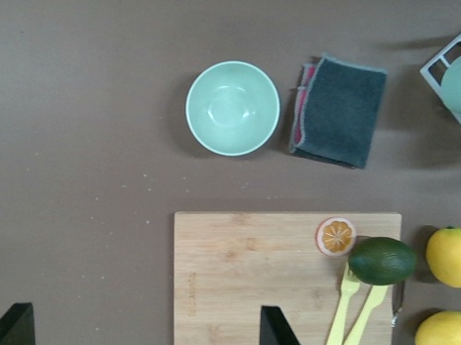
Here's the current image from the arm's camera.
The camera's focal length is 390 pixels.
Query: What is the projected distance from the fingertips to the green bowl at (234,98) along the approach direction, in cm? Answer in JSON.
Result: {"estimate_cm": 38.0}
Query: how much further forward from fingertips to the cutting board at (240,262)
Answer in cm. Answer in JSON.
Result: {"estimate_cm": 38.4}
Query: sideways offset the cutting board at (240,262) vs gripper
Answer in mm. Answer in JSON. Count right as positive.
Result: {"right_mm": 108}
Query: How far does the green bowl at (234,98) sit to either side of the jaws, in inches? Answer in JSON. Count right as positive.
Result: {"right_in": 3.7}
